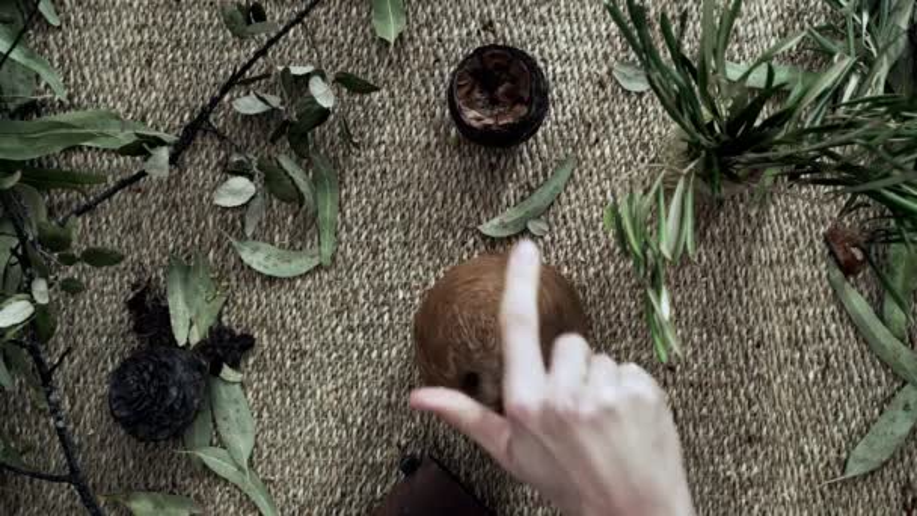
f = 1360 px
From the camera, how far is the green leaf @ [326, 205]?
I'd estimate 91.1 cm.
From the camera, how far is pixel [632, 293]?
I'd estimate 90.9 cm.
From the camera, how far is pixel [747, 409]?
I'd estimate 90.4 cm.
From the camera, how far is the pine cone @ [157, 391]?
I'd estimate 86.5 cm.
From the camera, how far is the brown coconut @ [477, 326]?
I'd estimate 78.4 cm.
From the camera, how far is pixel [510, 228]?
I'd estimate 91.0 cm.
